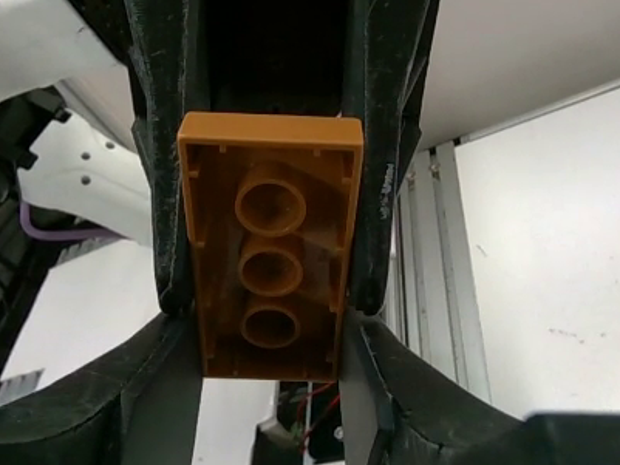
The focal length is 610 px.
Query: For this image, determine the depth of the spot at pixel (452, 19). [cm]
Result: About 62.7 centimeters from the camera.
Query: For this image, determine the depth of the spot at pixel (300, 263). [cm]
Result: About 12.0 centimeters from the camera.
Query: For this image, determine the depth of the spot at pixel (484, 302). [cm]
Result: About 52.6 centimeters from the camera.
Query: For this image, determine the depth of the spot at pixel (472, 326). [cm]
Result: About 51.7 centimeters from the camera.
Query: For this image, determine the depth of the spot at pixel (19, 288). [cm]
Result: About 269.0 centimeters from the camera.
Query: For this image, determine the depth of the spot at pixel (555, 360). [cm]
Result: About 45.9 centimeters from the camera.
